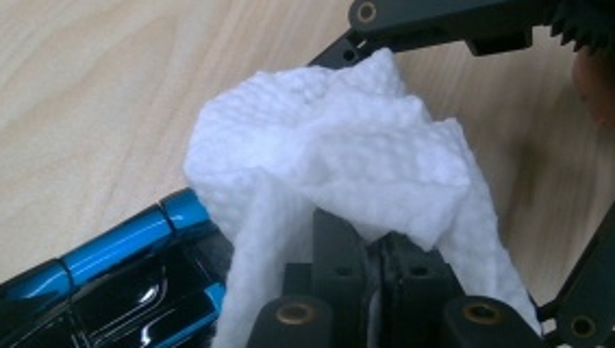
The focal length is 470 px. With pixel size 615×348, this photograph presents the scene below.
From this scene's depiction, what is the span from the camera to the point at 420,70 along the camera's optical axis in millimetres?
176

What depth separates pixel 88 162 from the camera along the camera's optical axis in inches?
5.50

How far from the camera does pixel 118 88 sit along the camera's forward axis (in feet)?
0.496

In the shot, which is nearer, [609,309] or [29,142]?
[609,309]

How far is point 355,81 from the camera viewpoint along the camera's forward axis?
0.102 m

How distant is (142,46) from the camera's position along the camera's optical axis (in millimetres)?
159

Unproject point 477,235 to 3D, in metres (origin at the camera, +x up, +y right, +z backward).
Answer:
(-0.012, 0.032, -0.087)

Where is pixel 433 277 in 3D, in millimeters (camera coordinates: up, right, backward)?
(-15, 19, -69)

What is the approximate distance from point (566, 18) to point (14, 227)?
0.147 m

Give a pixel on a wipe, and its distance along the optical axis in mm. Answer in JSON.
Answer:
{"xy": [335, 155], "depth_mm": 83}

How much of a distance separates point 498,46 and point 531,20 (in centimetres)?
2.0

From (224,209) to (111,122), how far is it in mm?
74

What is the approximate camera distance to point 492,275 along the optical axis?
8.8 centimetres

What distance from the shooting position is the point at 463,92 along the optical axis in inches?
6.92

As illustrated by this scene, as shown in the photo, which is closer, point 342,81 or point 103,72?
point 342,81

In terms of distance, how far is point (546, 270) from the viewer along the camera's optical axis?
0.152 meters

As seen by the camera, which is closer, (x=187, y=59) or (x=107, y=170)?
(x=107, y=170)

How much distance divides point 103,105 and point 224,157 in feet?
0.238

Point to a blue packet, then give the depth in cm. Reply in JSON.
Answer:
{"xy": [20, 318], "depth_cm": 9.5}
